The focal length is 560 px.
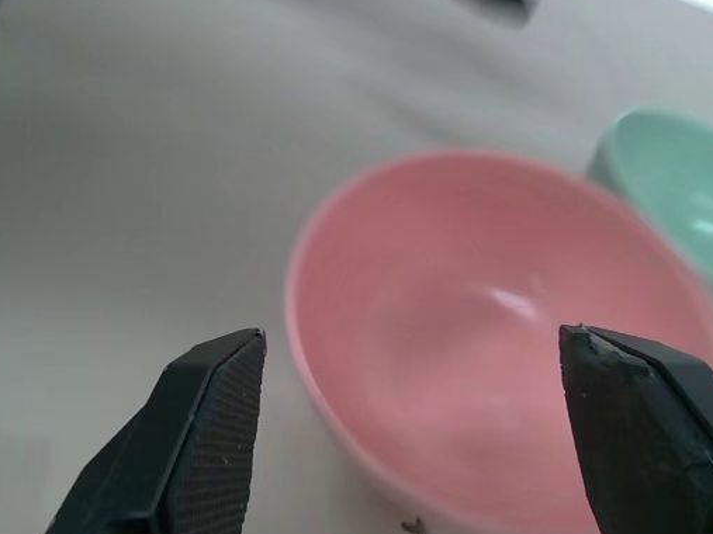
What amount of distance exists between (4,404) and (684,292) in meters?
0.232

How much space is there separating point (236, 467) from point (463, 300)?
16.0 centimetres

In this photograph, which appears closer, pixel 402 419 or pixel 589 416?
pixel 589 416

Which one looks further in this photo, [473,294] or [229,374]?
[473,294]

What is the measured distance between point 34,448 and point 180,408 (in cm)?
12.7

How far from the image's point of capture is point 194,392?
0.071 meters

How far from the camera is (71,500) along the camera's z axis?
61 mm

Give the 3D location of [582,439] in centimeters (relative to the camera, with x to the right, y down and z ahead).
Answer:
(3.7, 2.9, 9.0)

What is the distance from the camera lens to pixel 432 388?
0.657ft

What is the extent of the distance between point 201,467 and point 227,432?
0.033 ft

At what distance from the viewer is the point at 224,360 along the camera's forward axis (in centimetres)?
8.0

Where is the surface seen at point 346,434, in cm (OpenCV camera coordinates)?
(-0.3, 4.5, 14.8)

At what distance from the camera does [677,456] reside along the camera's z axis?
63 millimetres

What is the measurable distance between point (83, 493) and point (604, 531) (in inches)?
2.84

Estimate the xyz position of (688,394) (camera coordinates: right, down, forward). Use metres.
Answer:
(0.042, 0.016, 0.068)

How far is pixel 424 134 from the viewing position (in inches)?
12.58

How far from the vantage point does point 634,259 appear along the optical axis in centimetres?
21.2

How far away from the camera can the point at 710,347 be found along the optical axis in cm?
18.6

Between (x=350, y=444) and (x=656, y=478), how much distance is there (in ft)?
0.300

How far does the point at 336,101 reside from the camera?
0.312m
